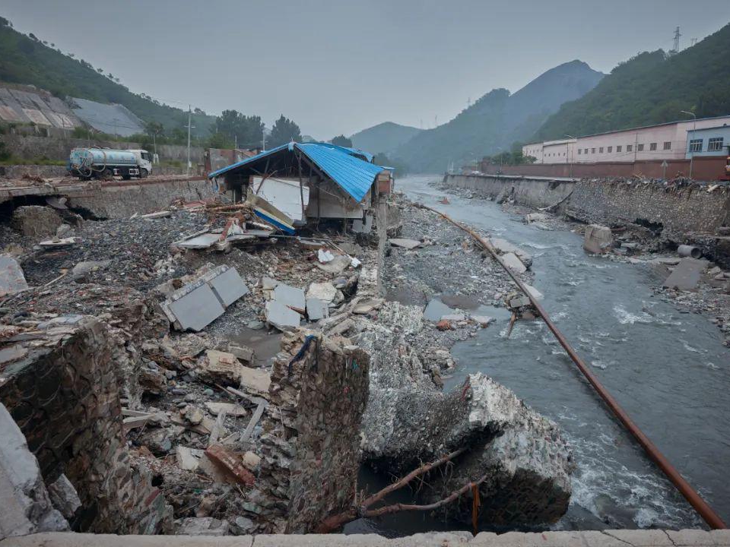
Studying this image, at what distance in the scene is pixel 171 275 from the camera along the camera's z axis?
8.42 meters

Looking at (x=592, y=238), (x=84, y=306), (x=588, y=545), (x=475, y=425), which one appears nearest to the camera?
(x=588, y=545)

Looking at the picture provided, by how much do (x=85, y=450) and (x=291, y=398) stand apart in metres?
1.47

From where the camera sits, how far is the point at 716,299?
37.2 ft

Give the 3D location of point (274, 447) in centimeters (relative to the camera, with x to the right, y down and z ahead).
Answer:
(-72, 140, 340)

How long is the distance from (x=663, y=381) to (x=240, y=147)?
177 feet

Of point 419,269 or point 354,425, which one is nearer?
point 354,425

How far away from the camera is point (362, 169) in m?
14.5

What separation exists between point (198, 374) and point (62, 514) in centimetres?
366

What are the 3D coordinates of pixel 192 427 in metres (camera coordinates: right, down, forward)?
(-1.88, 1.68, 4.65)

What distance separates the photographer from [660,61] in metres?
68.7

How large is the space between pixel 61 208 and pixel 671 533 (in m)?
18.0

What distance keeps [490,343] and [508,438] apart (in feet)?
18.1

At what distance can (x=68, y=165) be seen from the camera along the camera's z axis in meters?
20.3

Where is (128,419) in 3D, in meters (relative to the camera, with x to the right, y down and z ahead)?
(-2.32, 1.44, 4.20)

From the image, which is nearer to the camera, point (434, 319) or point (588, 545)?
point (588, 545)

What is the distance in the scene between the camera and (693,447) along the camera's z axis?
6174mm

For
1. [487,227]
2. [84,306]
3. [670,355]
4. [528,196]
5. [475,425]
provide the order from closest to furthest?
1. [475,425]
2. [84,306]
3. [670,355]
4. [487,227]
5. [528,196]

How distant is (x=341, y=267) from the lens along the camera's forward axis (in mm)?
10600

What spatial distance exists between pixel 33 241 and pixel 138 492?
40.6ft

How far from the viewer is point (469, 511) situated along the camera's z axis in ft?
14.1

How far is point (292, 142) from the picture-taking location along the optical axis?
11838mm

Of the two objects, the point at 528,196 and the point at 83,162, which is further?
the point at 528,196
